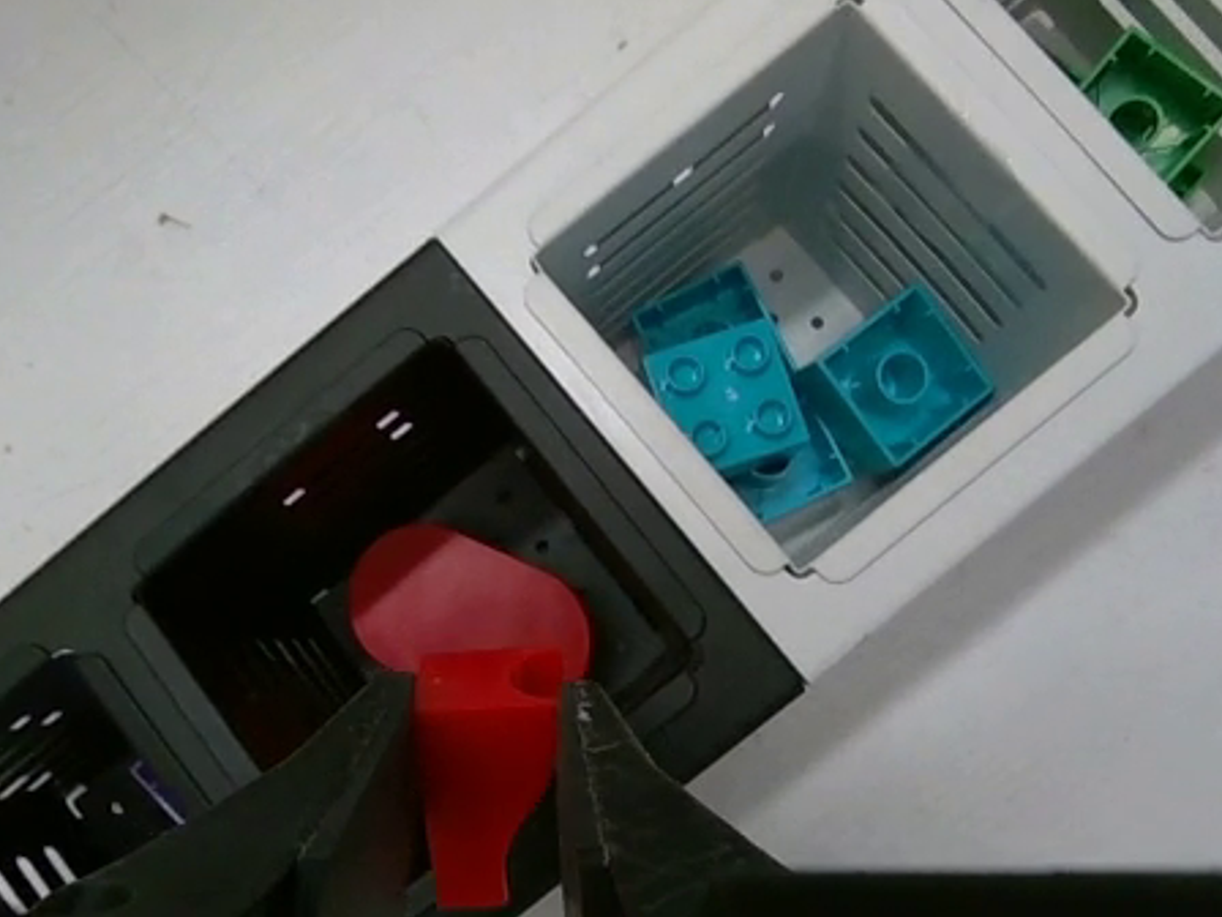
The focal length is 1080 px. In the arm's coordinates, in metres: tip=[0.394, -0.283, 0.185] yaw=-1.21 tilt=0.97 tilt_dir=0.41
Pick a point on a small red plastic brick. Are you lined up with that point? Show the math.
Small red plastic brick: at (481, 702)
Where the gripper would land if lowered straight down: (486, 703)
Gap right in the picture ≈ 0.000 m
Gap up in the picture ≈ 0.001 m
Picture right, in the arm's axes = (cos(yaw), sin(yaw)) = (cos(-1.21), sin(-1.21)) = (0.353, -0.936)
Picture up, in the arm's axes = (-sin(yaw), cos(yaw)) = (0.936, 0.353)
Move = gap right × picture right + gap up × picture up = 0.000 × (0.353, -0.936) + 0.001 × (0.936, 0.353) = (0.001, 0.000) m
Target = tip + move = (0.394, -0.283) + (0.001, 0.000) = (0.395, -0.283) m
Length of the move = √(0.001² + 0.000²) = 0.001 m
Lined up (within 0.02 m)? 0.001 < 0.02, so yes
